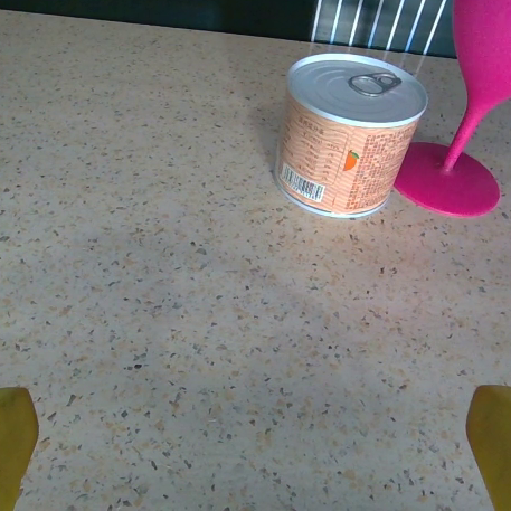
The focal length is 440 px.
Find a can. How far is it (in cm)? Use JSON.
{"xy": [349, 134], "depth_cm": 22.0}
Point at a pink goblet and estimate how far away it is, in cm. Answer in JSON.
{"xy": [494, 75], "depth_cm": 22.4}
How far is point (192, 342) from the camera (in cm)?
19.3
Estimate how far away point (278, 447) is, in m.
0.17
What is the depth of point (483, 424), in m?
0.09
